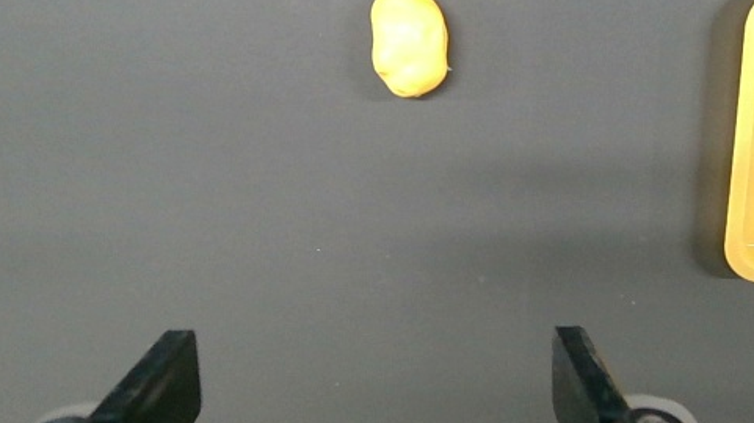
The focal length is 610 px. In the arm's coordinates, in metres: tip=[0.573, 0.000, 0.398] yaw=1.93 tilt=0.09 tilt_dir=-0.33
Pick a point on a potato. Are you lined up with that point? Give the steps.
Potato: pixel (408, 22)
Going straight down, the gripper lands at: (429, 135)
Error right in the picture ≈ -0.015 m
Error up in the picture ≈ 0.103 m
Picture right, in the arm's axes = (cos(yaw), sin(yaw)) = (cos(1.93), sin(1.93)) = (-0.352, 0.936)
Picture up, in the arm's axes = (-sin(yaw), cos(yaw)) = (-0.936, -0.352)
Move = error right × picture right + error up × picture up = -0.015 × (-0.352, 0.936) + 0.103 × (-0.936, -0.352) = (-0.091, -0.050) m
Goal = tip + move = (0.573, 0.000) + (-0.091, -0.050) = (0.482, -0.050) m
Distance to move = √((-0.091)² + (-0.050)²) = 0.104 m
Lined up (within 0.02 m)? 0.104 ≥ 0.02, so no
